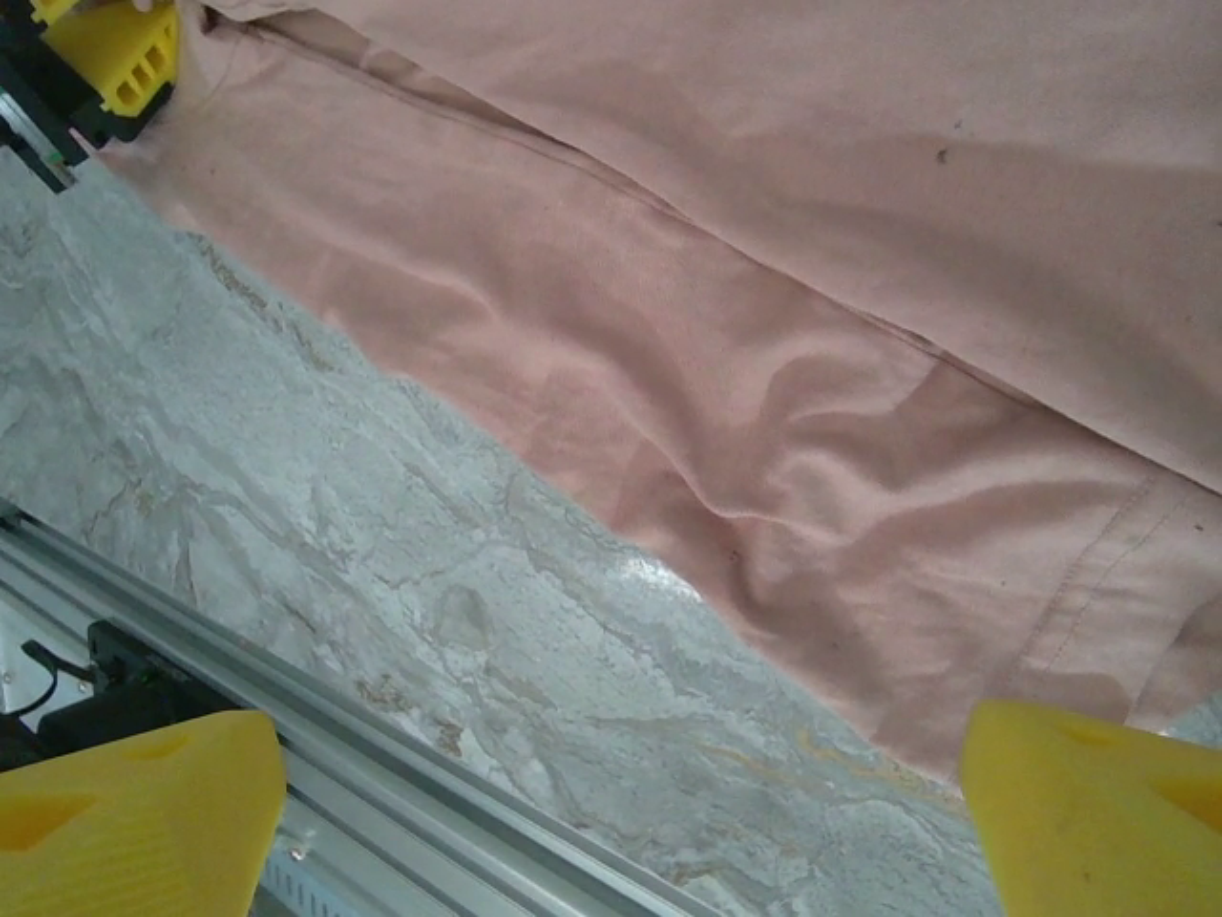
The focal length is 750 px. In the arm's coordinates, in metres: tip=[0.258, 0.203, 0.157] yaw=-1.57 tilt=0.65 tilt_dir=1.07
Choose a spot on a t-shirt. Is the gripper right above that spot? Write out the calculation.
T-shirt: at (802, 325)
Going straight down, the gripper lands at: (893, 520)
Gap right in the picture ≈ -0.024 m
Gap up in the picture ≈ 0.054 m
Picture right, in the arm's axes = (cos(yaw), sin(yaw)) = (cos(-1.57), sin(-1.57)) = (0.001, -1.000)
Picture up, in the arm's axes = (-sin(yaw), cos(yaw)) = (1.000, 0.001)
Move = gap right · picture right + gap up · picture up = -0.024 · (0.001, -1.000) + 0.054 · (1.000, 0.001) = (0.054, 0.024) m
Goal = tip + move = (0.258, 0.203) + (0.054, 0.024) = (0.312, 0.227) m
Length of the move = √(0.054² + 0.024²) = 0.059 m
Lined up (within 0.02 m)? 0.059 ≥ 0.02, so no
